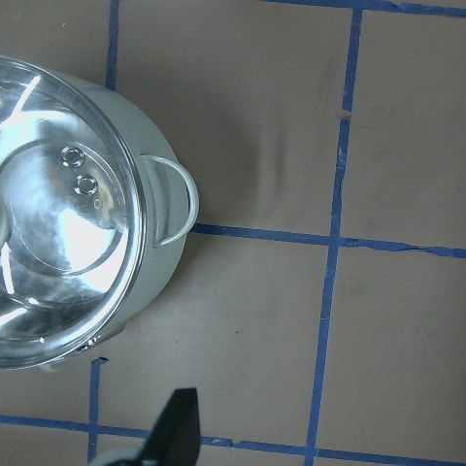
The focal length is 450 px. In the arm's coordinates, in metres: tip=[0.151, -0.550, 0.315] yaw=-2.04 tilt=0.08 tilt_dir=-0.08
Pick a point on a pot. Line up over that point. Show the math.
Pot: pixel (93, 198)
Spot straight below the gripper: (320, 274)
Error right in the image ≈ -0.218 m
Error up in the image ≈ 0.085 m
Image right, in the arm's axes = (cos(yaw), sin(yaw)) = (cos(-2.04), sin(-2.04)) = (-0.452, -0.892)
Image up, in the arm's axes = (-sin(yaw), cos(yaw)) = (0.892, -0.452)
Move = error right · image right + error up · image up = -0.218 · (-0.452, -0.892) + 0.085 · (0.892, -0.452) = (0.174, 0.156) m
Goal = tip + move = (0.151, -0.550) + (0.174, 0.156) = (0.325, -0.394) m
Length of the move = √(0.174² + 0.156²) = 0.234 m
Lined up before moving (within 0.02 m)? 0.234 ≥ 0.02, so no
